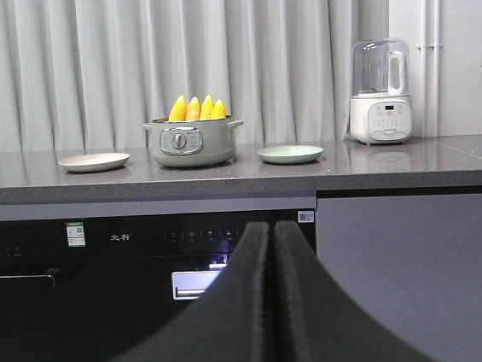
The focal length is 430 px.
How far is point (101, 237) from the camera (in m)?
1.09
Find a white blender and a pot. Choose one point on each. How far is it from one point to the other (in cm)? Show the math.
White blender: at (380, 117), depth: about 144.1 cm
Pot: at (182, 143), depth: about 114.0 cm
Difference in the image plane: about 60.9 cm
Depth difference = 144.1 - 114.0 = 30.1 cm
Straight-line distance = sqrt(difference in the image plane^2 + depth difference^2) = sqrt(60.9^2 + 30.1^2) = 67.9 cm
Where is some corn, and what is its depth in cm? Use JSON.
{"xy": [179, 108], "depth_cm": 130.8}
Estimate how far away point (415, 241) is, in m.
1.07
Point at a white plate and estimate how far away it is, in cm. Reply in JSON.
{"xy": [94, 162], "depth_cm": 130.1}
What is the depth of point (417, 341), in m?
1.12
